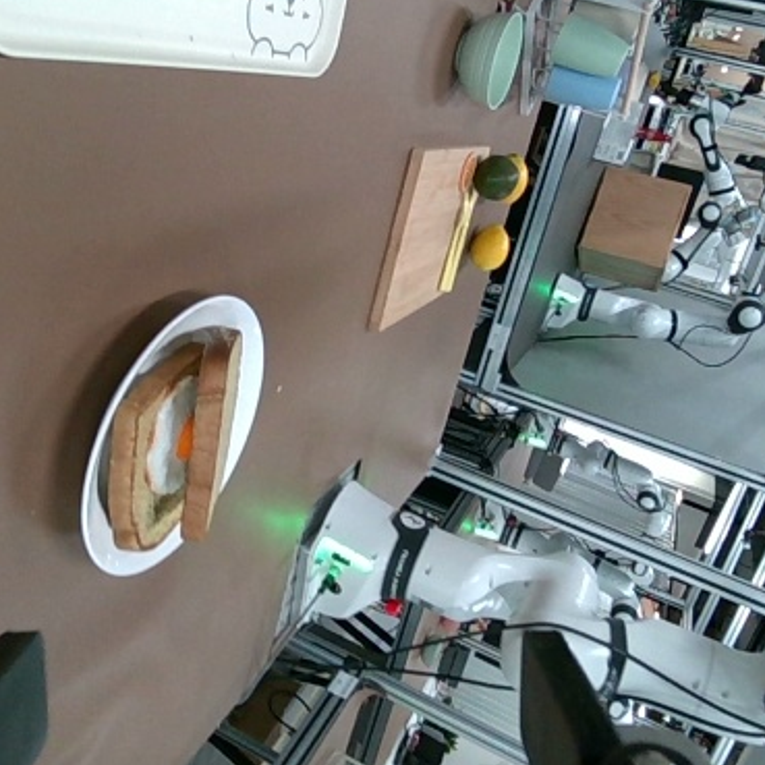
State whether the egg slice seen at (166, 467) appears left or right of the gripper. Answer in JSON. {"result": "left"}
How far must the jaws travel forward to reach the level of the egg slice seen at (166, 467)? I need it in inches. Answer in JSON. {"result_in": 17}
